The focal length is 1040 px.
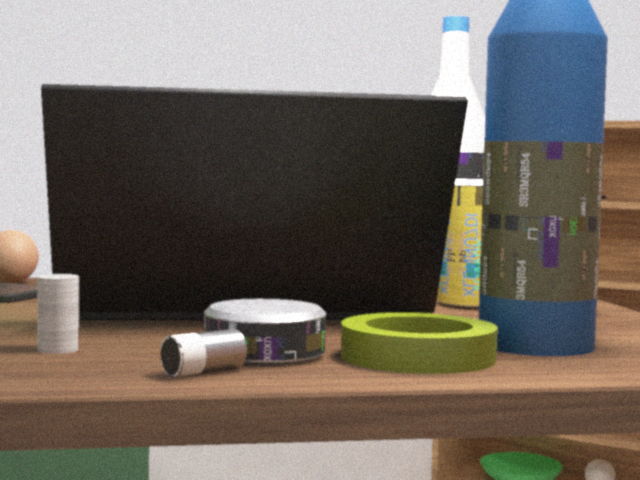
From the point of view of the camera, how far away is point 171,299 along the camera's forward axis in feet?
2.864

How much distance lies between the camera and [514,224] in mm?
754

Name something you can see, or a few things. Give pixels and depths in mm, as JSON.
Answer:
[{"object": "laptop", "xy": [248, 197], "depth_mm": 832}, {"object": "cylinder", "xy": [57, 313], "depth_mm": 724}]

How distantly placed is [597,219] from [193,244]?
319mm

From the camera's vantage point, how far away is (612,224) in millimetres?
2367

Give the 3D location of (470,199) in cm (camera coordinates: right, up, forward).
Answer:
(14.0, 3.8, 96.8)

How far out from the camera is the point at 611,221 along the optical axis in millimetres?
2368

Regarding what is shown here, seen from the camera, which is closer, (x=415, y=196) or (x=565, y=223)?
(x=565, y=223)

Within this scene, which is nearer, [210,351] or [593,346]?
[210,351]

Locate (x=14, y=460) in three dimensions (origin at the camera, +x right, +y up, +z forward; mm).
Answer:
(-681, -491, 2317)

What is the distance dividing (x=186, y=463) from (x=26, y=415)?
2.006 metres

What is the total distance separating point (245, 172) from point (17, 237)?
37.9 centimetres

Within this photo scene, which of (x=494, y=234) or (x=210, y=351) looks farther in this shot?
(x=494, y=234)

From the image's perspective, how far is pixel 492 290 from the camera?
2.530 ft

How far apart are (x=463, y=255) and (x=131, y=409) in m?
0.453

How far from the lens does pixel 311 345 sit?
705 millimetres

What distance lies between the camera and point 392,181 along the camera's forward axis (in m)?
0.840

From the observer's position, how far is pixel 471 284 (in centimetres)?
97.4
